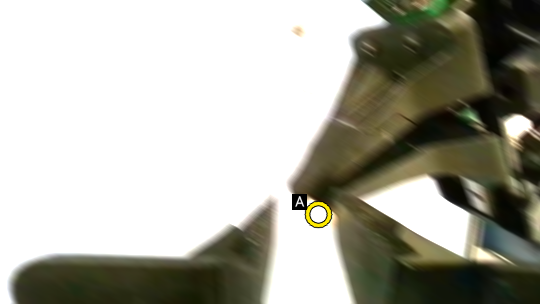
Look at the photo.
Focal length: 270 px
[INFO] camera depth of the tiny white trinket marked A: 10.5 cm.
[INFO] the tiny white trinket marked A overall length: 1.3 cm.
